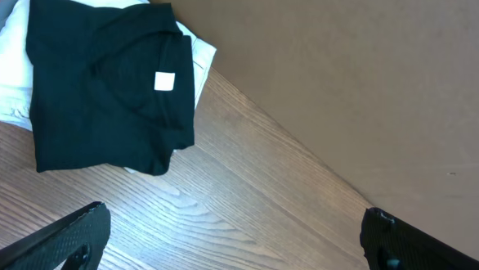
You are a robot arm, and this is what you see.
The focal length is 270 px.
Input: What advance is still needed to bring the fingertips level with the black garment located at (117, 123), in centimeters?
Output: It's 25 cm.
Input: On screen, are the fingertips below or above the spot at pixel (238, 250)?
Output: In the 2D image, the fingertips are above the spot at pixel (238, 250).
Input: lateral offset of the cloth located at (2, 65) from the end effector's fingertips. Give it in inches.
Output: Probably 12 in left.
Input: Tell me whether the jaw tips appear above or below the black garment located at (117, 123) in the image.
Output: In the image, the jaw tips are below the black garment located at (117, 123).
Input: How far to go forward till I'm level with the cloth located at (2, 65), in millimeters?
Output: Roughly 256 mm ahead of the tips.
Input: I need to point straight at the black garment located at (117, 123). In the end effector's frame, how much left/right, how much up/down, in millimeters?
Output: Move the gripper 163 mm left and 85 mm down.
